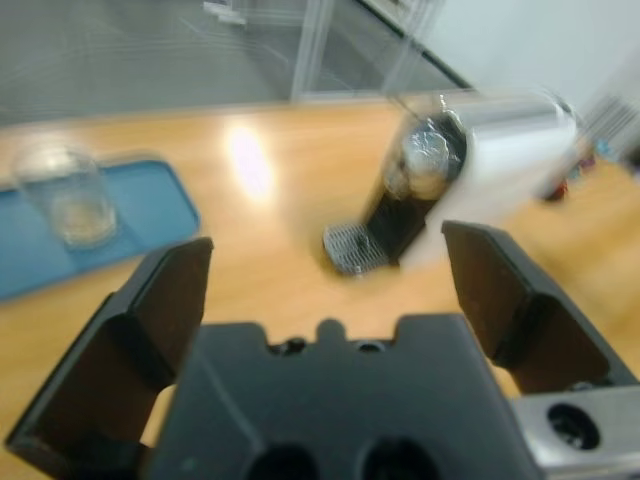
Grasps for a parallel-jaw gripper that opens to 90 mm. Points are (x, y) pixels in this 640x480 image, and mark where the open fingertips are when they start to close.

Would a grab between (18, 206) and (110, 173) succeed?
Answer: Yes

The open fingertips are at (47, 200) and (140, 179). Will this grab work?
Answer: No

